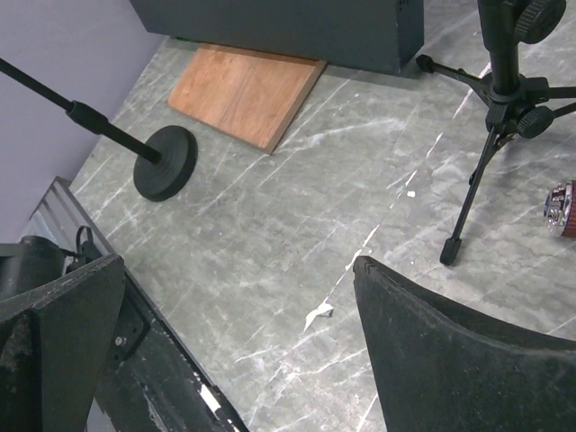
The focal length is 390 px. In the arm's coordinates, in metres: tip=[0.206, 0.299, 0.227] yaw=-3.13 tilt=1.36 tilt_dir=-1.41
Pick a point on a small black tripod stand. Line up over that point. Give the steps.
Small black tripod stand: at (518, 22)
Going straight down, the gripper lands at: (396, 332)
Offset right in the picture ≈ 0.120 m
Offset up in the picture ≈ 0.122 m
Picture right, in the arm's axes = (cos(yaw), sin(yaw)) = (cos(-3.13), sin(-3.13)) = (-1.000, -0.012)
Picture up, in the arm's axes = (-sin(yaw), cos(yaw)) = (0.012, -1.000)
Move = offset right × picture right + offset up × picture up = 0.120 × (-1.000, -0.012) + 0.122 × (0.012, -1.000) = (-0.119, -0.123) m
Goal = tip + move = (0.206, 0.299) + (-0.119, -0.123) = (0.087, 0.176) m
Distance to move = √((-0.119)² + (-0.123)²) = 0.171 m
Lined up to begin with (within 0.02 m)? 0.171 ≥ 0.02, so no
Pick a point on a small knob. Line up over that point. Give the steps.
Small knob: at (537, 119)
Going straight down, the gripper lands at: (396, 332)
Offset right in the picture ≈ 0.125 m
Offset up in the picture ≈ 0.114 m
Picture right, in the arm's axes = (cos(yaw), sin(yaw)) = (cos(-3.13), sin(-3.13)) = (-1.000, -0.012)
Picture up, in the arm's axes = (-sin(yaw), cos(yaw)) = (0.012, -1.000)
Move = offset right × picture right + offset up × picture up = 0.125 × (-1.000, -0.012) + 0.114 × (0.012, -1.000) = (-0.124, -0.116) m
Goal = tip + move = (0.206, 0.299) + (-0.124, -0.116) = (0.082, 0.183) m
Distance to move = √((-0.124)² + (-0.116)²) = 0.170 m
Lined up to begin with (within 0.02 m)? 0.170 ≥ 0.02, so no
